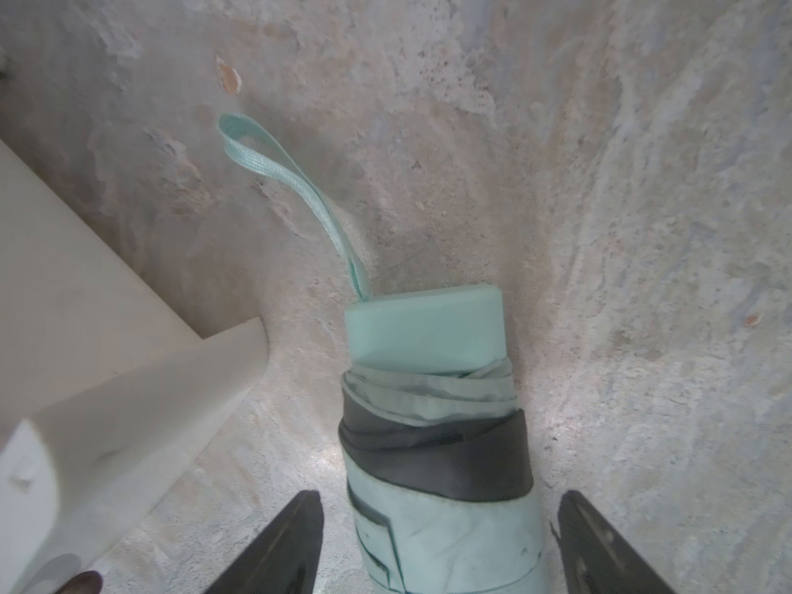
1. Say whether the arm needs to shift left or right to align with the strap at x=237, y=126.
Left.
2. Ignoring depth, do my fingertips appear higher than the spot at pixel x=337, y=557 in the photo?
Yes.
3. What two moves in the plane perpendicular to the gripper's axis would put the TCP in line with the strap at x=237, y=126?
0.074 m to the left and 0.090 m up.
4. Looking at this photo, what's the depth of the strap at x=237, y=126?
0.122 m.
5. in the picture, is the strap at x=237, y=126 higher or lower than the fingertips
Higher.
